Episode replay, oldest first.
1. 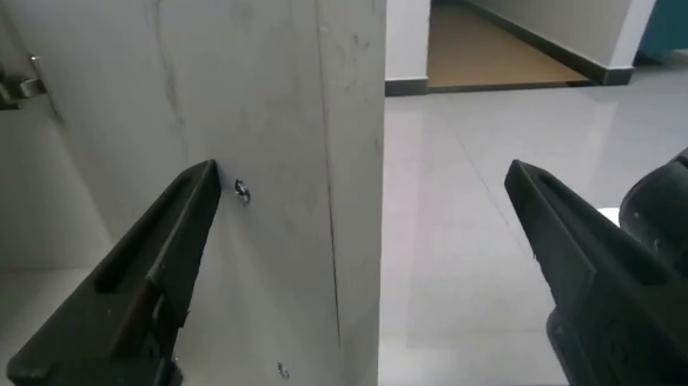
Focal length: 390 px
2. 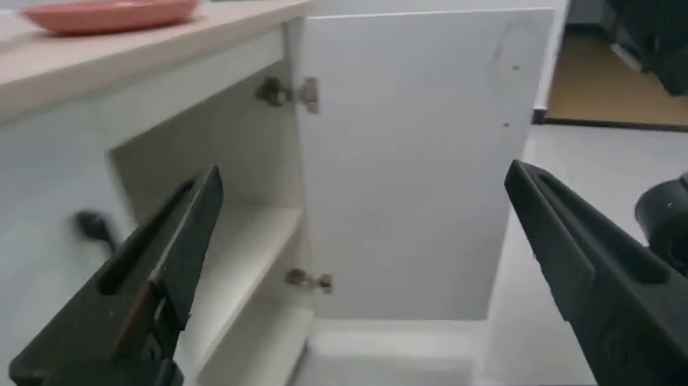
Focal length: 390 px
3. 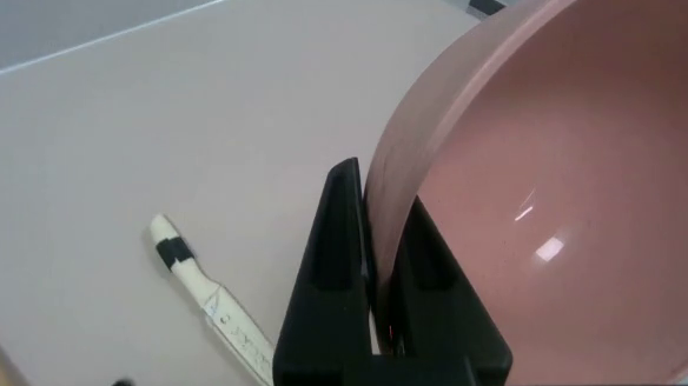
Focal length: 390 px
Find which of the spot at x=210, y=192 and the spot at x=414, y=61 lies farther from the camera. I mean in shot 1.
spot at x=414, y=61
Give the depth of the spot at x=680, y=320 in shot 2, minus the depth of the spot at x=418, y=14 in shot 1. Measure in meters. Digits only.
-1.59
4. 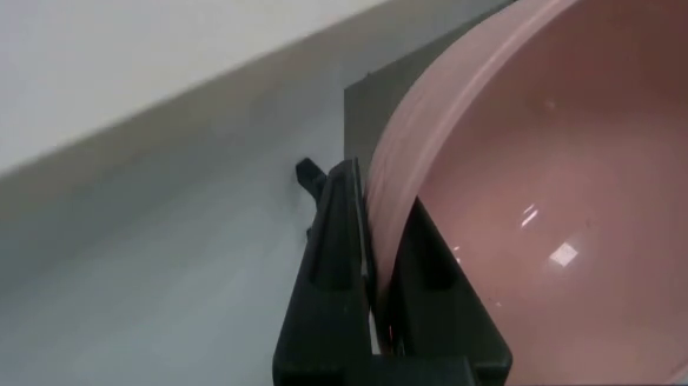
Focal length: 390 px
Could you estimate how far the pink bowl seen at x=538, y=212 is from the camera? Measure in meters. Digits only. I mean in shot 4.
0.15
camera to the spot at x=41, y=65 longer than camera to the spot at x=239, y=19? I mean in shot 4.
no
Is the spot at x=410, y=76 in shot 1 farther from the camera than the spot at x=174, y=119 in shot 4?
yes
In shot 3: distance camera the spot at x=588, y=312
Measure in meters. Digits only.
0.15
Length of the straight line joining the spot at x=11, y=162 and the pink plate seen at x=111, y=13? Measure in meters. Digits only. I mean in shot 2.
0.19
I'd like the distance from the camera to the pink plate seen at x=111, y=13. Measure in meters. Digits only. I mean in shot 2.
0.35
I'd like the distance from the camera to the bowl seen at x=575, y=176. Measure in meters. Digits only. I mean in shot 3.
0.15
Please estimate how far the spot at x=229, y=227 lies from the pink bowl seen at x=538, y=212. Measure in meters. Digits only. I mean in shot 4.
0.18
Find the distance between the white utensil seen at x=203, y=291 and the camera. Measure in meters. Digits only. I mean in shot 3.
0.31
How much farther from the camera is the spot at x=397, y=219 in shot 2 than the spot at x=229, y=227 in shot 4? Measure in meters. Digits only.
0.47
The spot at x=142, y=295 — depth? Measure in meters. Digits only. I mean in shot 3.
0.31
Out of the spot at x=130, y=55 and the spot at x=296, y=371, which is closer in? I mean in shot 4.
spot at x=296, y=371
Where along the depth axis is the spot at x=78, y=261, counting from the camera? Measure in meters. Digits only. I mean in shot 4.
0.18
